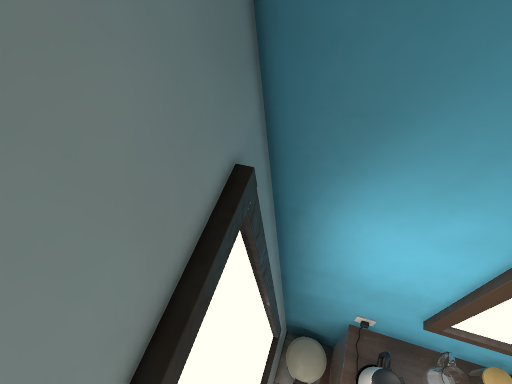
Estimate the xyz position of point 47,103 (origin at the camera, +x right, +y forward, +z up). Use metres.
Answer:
(-0.114, 0.160, 0.049)

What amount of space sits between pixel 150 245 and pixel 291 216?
0.577 m

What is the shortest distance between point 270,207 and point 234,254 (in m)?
0.261

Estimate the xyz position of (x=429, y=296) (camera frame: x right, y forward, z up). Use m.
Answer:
(0.562, 0.947, -0.339)

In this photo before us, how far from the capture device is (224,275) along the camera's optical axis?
497 millimetres

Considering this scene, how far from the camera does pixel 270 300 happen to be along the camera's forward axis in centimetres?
90.2

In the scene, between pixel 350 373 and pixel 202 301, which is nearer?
pixel 202 301

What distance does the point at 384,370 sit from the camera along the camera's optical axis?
3.915 ft

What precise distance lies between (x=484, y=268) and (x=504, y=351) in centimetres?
58.2

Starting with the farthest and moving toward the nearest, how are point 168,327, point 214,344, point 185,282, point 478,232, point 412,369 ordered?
point 412,369 → point 478,232 → point 214,344 → point 185,282 → point 168,327

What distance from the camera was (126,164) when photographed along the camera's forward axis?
22.8 cm

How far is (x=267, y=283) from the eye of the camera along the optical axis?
2.576ft

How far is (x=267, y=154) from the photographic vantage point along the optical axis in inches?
24.68

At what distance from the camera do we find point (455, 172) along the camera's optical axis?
1.683ft

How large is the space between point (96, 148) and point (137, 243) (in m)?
0.099

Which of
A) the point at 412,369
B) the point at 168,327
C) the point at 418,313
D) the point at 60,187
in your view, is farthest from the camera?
the point at 412,369

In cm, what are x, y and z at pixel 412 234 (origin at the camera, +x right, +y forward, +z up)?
(37.7, 70.3, -10.2)

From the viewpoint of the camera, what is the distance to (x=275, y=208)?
0.814m

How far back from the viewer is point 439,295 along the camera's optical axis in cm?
91.8

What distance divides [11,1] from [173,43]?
0.131 m

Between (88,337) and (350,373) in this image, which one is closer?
(88,337)

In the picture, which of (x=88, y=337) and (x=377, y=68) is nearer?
(x=88, y=337)

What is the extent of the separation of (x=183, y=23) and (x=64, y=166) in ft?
0.543
